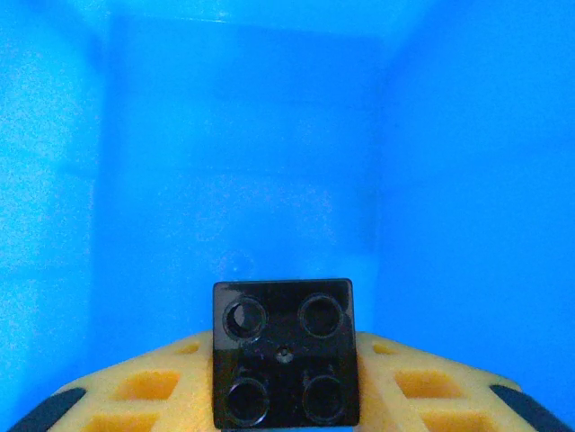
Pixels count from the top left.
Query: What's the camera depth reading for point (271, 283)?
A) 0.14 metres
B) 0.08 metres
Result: B) 0.08 metres
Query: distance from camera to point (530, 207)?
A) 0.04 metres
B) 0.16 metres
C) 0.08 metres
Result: C) 0.08 metres
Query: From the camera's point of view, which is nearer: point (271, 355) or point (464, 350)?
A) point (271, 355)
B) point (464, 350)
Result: A) point (271, 355)
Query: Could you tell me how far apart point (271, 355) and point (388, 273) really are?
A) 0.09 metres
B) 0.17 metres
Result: A) 0.09 metres
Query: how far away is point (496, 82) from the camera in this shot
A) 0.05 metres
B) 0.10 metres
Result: B) 0.10 metres
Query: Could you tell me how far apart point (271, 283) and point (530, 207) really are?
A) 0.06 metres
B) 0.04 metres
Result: A) 0.06 metres
